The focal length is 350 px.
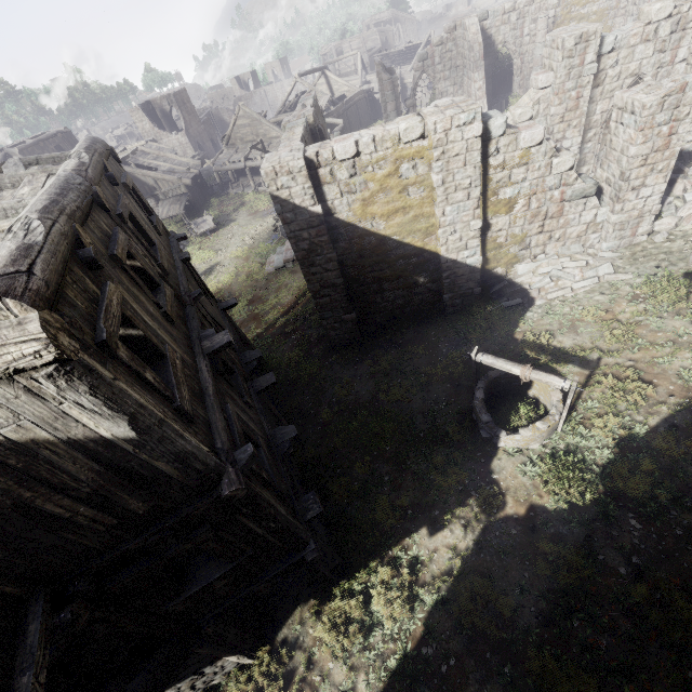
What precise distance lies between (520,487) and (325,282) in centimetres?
846

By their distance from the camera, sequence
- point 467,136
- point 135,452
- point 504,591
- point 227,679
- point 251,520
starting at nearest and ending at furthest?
1. point 135,452
2. point 251,520
3. point 504,591
4. point 227,679
5. point 467,136

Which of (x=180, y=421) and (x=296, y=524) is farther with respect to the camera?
(x=296, y=524)

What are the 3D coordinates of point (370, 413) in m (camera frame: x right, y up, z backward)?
(0.82, -2.28, -11.66)

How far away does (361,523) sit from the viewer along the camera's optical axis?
8.11m

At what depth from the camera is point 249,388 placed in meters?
9.25

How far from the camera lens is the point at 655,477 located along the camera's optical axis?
22.1 feet

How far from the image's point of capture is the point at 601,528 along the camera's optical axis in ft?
21.5

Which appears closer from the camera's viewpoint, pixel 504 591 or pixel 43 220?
pixel 43 220

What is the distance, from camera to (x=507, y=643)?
5.89 metres

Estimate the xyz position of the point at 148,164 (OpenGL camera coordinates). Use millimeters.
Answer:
(-18820, 17273, -33000)

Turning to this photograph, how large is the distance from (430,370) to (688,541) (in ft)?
23.1

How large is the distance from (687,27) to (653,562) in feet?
55.5

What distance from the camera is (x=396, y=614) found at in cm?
674

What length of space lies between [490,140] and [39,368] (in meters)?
11.0

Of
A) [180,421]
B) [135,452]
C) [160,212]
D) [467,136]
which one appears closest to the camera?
[135,452]

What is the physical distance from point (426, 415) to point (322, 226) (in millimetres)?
6695

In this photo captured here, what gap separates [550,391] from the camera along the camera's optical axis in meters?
8.38

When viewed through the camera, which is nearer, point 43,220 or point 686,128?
point 43,220

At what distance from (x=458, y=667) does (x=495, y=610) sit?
1.11 m

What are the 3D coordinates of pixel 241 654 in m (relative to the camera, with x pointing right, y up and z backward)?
(-2.02, -5.97, -6.69)

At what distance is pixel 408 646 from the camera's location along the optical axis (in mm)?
6379

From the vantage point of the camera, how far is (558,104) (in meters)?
12.9
